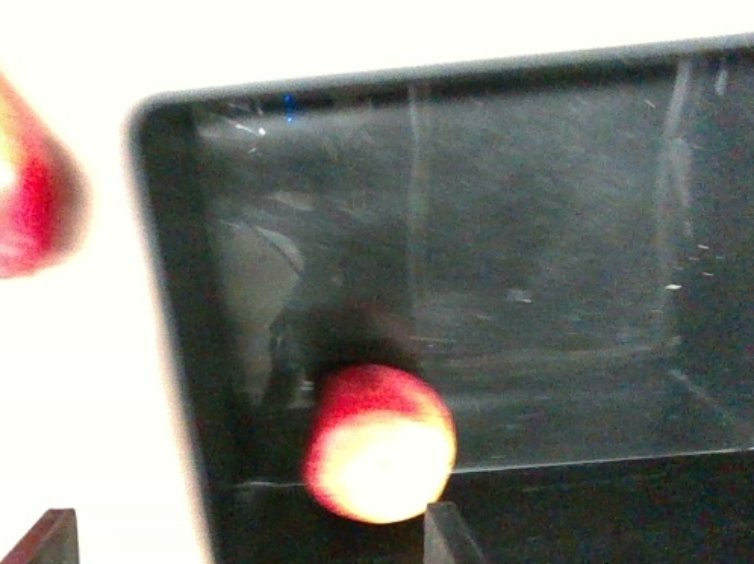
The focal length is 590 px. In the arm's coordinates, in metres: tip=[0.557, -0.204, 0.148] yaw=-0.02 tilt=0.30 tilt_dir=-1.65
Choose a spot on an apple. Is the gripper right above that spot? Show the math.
Apple: pixel (380, 457)
Spot straight below the gripper: (276, 303)
Error right in the image ≈ 0.048 m
Error up in the image ≈ -0.052 m
Image right, in the arm's axes = (cos(yaw), sin(yaw)) = (cos(-0.02), sin(-0.02)) = (1.000, -0.020)
Image up, in the arm's axes = (-sin(yaw), cos(yaw)) = (0.020, 1.000)
Move = error right * image right + error up * image up = 0.048 * (1.000, -0.020) + (-0.052) * (0.020, 1.000) = (0.047, -0.053) m
New position = tip + move = (0.557, -0.204) + (0.047, -0.053) = (0.604, -0.257) m
Length of the move = sqrt(0.047^2 + (-0.053)^2) = 0.071 m
Lined up (within 0.02 m)? 0.071 >= 0.02, so no
